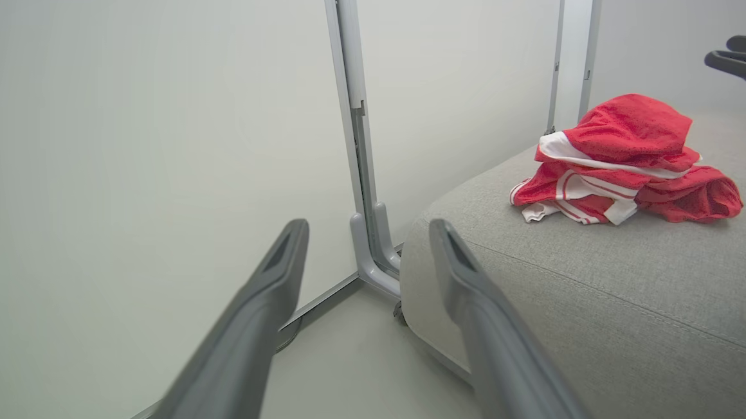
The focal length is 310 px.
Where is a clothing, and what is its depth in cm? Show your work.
Pixel: (617, 169)
Edges: (623, 95), (626, 218)
Size in the image = sqrt((626 - 623)**2 + (218 - 95)**2) = 123 px
Actual size ~ 15.2 cm
Depth = focal length * actual size / size in the image = 310 * 15.2 / 123 = 38.3 cm
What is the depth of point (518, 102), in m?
1.208
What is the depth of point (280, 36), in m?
0.554
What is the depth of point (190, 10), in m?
0.455
